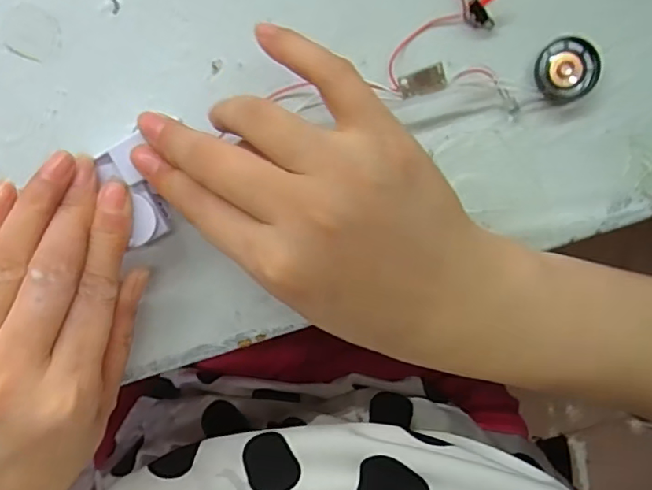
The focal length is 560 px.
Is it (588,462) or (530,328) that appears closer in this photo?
(530,328)

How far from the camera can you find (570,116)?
0.790 feet

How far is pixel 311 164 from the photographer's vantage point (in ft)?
0.595

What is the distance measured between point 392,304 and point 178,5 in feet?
0.520

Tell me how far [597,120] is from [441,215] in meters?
0.099

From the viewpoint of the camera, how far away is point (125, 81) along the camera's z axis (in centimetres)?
24.4

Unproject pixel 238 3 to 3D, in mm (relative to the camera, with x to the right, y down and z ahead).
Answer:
(-38, -104, 239)

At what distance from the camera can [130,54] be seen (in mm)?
243

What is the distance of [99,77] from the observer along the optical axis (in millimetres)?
245

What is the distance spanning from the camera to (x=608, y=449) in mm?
929

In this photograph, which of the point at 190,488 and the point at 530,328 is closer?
the point at 530,328

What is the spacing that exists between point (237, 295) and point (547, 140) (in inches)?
6.08

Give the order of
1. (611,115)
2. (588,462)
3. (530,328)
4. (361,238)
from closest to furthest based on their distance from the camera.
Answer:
(361,238), (530,328), (611,115), (588,462)

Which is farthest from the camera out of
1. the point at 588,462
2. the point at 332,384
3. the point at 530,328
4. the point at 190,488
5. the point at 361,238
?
the point at 588,462

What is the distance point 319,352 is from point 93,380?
0.567 feet

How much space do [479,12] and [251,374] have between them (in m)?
0.260

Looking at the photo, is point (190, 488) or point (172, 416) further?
point (172, 416)

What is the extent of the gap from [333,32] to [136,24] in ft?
0.282

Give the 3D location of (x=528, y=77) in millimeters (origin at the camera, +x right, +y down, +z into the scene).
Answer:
(87, -71, 238)

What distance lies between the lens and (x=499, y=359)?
205 millimetres

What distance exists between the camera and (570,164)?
24.4 centimetres

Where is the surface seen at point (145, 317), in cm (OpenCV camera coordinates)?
(-8.4, 3.3, 25.8)

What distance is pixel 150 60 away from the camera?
0.243 metres
